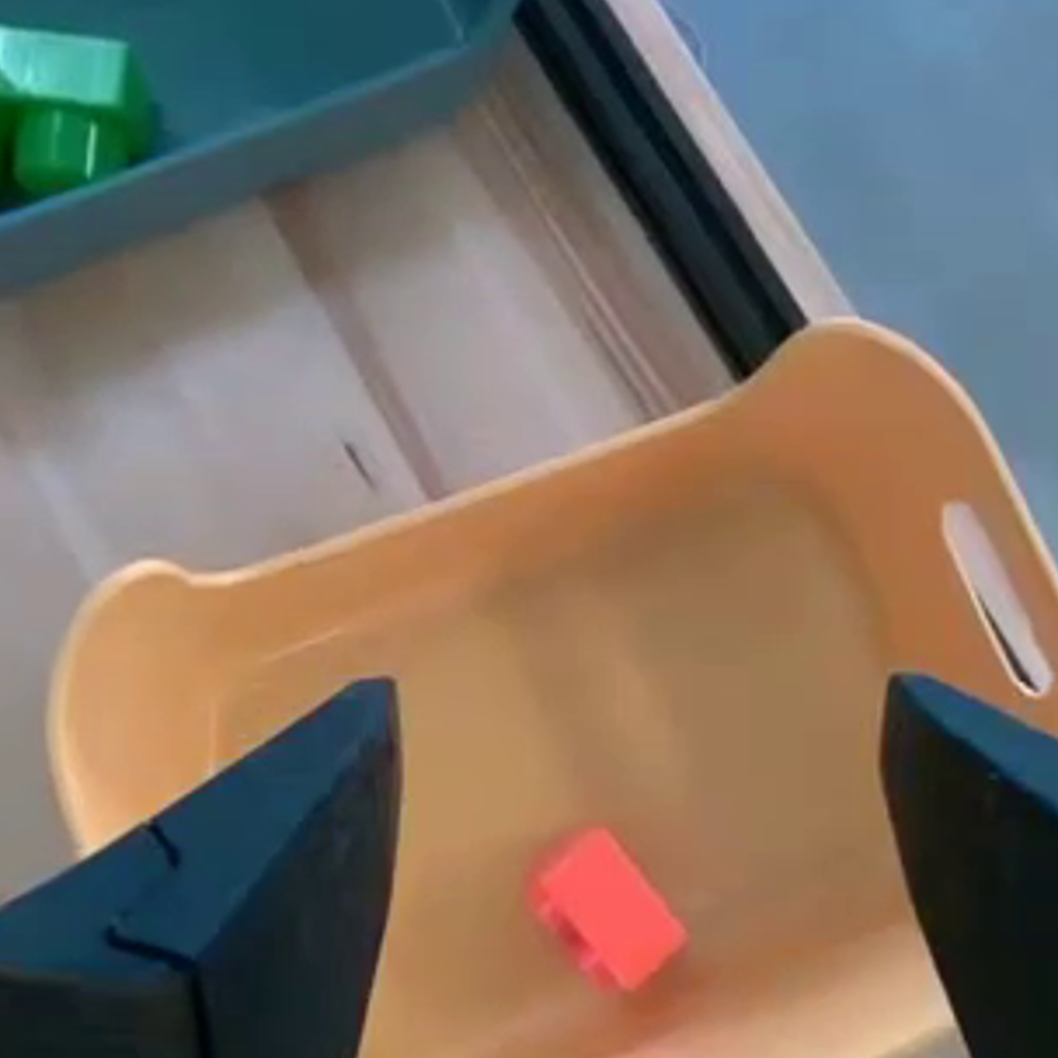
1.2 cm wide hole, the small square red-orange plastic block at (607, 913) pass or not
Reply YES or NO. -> NO.
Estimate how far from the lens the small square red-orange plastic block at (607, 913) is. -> 26.5 cm.
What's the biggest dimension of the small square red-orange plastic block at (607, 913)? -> 3.5 cm.
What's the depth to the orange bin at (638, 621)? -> 31.1 cm.
